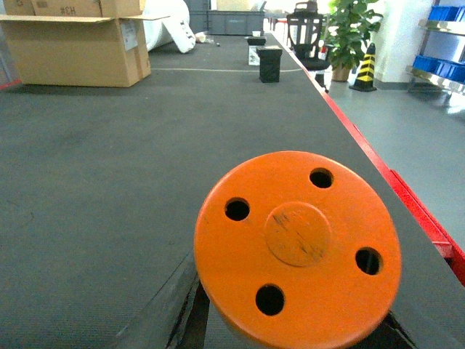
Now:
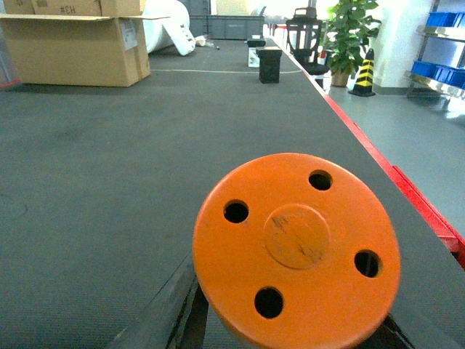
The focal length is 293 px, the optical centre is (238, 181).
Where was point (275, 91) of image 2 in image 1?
[276, 91]
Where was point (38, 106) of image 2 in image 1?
[40, 108]
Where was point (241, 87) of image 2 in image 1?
[241, 87]
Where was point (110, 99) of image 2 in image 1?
[111, 100]
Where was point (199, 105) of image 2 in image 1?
[199, 106]
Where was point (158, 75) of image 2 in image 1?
[159, 75]
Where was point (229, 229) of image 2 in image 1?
moved
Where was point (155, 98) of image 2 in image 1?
[155, 99]
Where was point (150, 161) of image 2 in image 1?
[151, 166]
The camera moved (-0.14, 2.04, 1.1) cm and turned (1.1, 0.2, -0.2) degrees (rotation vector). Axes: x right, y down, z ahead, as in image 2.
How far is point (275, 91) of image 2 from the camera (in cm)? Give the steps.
In image 1: (276, 91)
Lens distortion: small
Without the rotation = (276, 91) rotated by (-1.1, -0.2, 0.2) degrees = (275, 97)
Parallax in y = 97 - 91 = 6 px, too small to triangulate
Depth by eye ≈ 112.6 cm
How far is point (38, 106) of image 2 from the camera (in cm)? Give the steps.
In image 1: (40, 108)
Lens distortion: small
Without the rotation = (40, 108) rotated by (-1.1, -0.2, 0.2) degrees = (40, 113)
Parallax in y = 113 - 106 = 7 px, too small to triangulate
Depth by eye ≈ 94.1 cm
